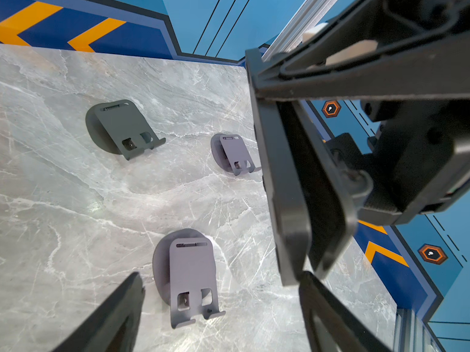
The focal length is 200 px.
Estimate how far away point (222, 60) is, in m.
0.522
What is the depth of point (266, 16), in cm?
46.5
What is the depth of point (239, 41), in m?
0.494
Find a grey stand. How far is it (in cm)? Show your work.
Location: (183, 259)
Edge pixels: (155, 283), (215, 271)
Size in pixels = sqrt((215 - 155)^2 + (283 - 271)^2) = 61 px
True size: about 7.0 cm
Distance = focal length * true size / size in pixels = 200 * 7.0 / 61 = 23.0 cm
